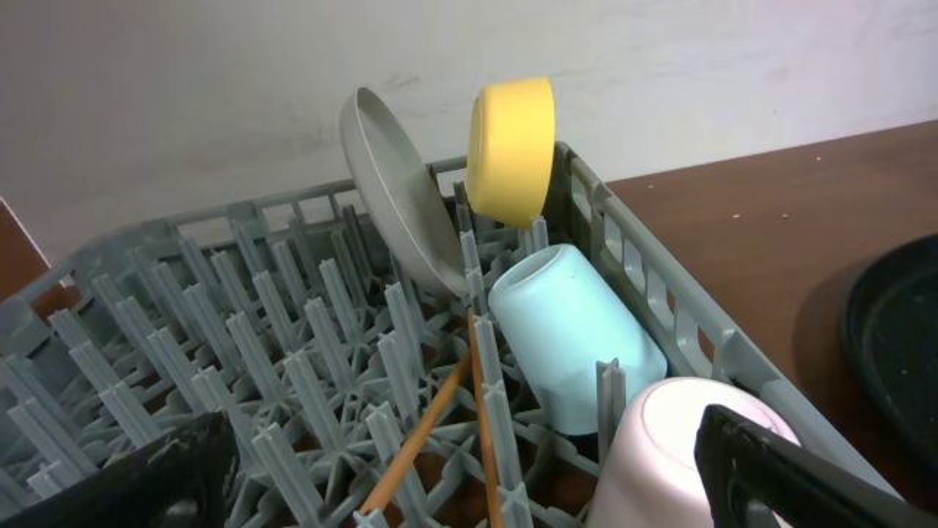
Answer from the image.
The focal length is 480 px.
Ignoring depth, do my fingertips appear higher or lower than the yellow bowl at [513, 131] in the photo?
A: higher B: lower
B

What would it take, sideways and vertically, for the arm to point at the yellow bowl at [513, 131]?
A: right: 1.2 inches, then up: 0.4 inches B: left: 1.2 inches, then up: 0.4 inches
A

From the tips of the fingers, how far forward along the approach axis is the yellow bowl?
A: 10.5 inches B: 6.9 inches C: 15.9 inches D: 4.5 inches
A

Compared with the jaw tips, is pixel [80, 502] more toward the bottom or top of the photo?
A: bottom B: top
A

